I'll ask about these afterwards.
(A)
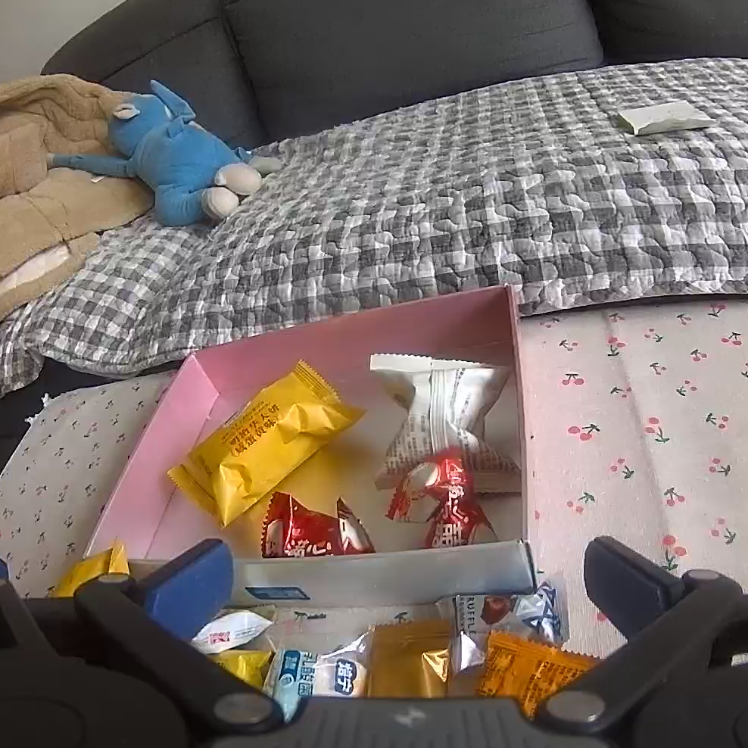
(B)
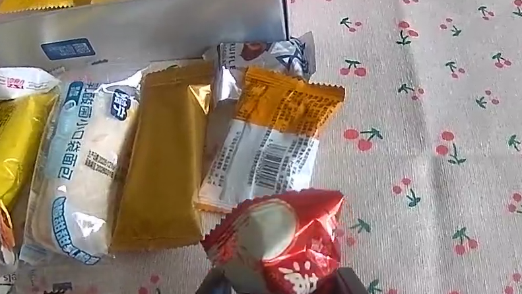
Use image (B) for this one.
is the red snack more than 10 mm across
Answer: yes
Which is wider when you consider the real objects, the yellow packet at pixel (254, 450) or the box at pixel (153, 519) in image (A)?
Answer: the box
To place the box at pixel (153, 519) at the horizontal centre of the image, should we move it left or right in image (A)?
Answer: right
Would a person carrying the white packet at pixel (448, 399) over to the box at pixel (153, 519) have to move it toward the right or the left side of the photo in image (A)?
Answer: left
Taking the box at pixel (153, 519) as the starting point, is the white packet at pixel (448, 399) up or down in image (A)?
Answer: up
